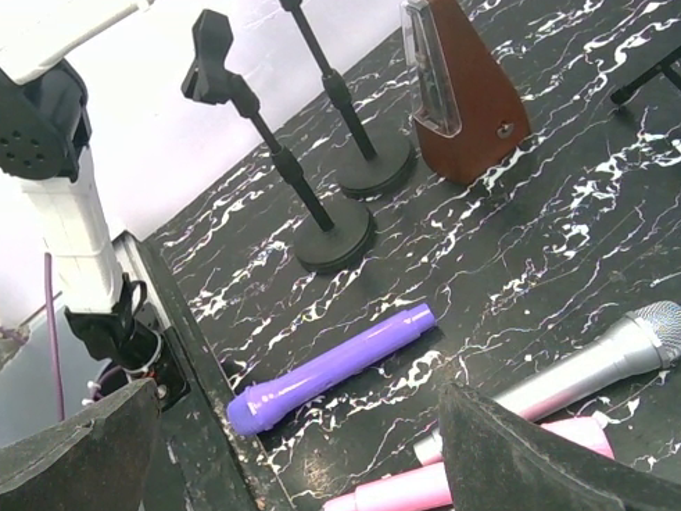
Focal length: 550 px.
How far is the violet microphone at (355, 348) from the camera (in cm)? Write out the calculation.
True span ~ 23.0 cm
Opposite edges: (232, 425), (425, 306)
Span in pixels = sqrt((425 - 232)**2 + (425 - 306)**2) = 227 px
Depth = focal length * true span / span in pixels = 550 * 23.0 / 227 = 55.7 cm
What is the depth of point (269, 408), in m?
0.550
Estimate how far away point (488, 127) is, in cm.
60.1
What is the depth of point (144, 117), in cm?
85.5
